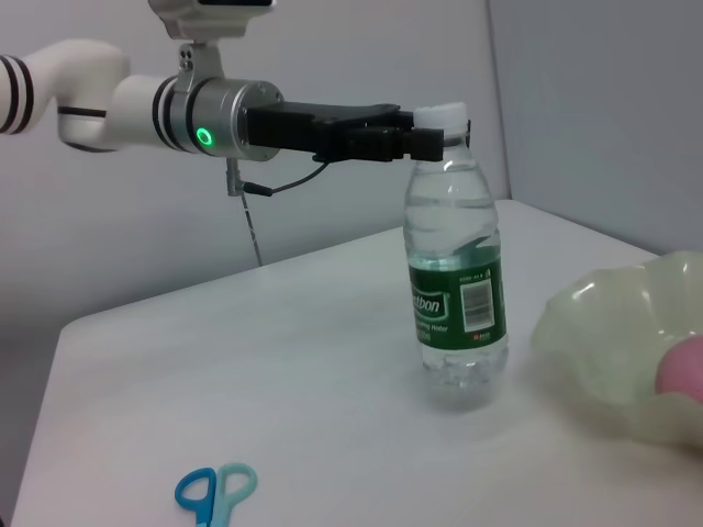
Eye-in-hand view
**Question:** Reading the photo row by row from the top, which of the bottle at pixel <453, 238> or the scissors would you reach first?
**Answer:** The bottle.

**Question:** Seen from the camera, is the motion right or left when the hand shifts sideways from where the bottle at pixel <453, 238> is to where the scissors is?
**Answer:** Left.

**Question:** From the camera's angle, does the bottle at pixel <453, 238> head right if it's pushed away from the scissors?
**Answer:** Yes.

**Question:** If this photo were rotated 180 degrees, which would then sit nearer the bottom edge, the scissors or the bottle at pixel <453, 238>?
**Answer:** The bottle.

